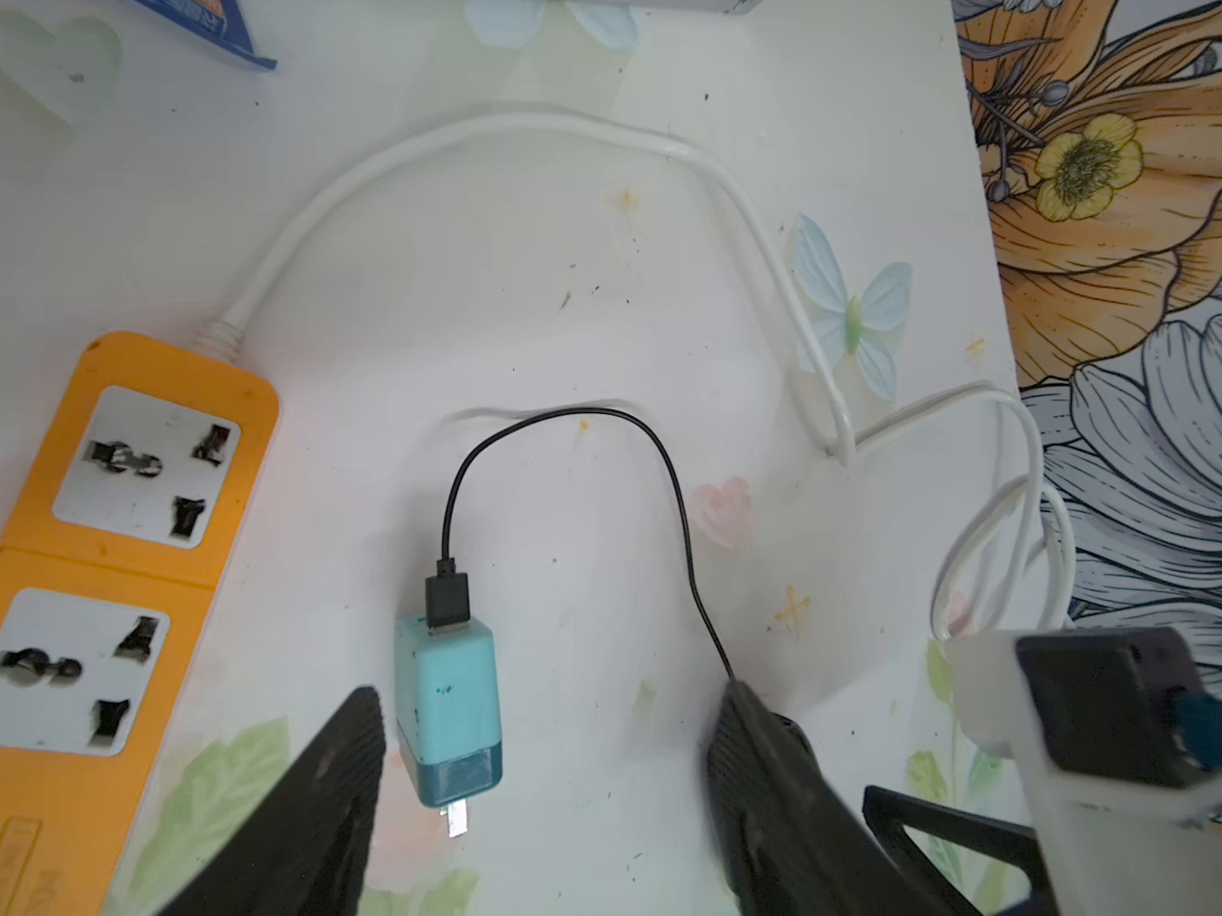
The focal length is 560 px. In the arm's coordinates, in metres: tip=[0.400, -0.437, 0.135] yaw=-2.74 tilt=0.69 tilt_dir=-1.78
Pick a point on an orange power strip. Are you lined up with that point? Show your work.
Orange power strip: pixel (2, 824)
Where the gripper would land if it went straight down: (425, 589)
Offset right in the picture ≈ -0.102 m
Offset up in the picture ≈ -0.039 m
Picture right, in the arm's axes = (cos(yaw), sin(yaw)) = (cos(-2.74), sin(-2.74)) = (-0.920, -0.391)
Picture up, in the arm's axes = (-sin(yaw), cos(yaw)) = (0.391, -0.920)
Move = offset right × picture right + offset up × picture up = -0.102 × (-0.920, -0.391) + (-0.039) × (0.391, -0.920) = (0.079, 0.076) m
Target = tip + move = (0.400, -0.437) + (0.079, 0.076) = (0.479, -0.361) m
Length of the move = √(0.079² + 0.076²) = 0.110 m
Lined up (within 0.02 m)? 0.110 ≥ 0.02, so no
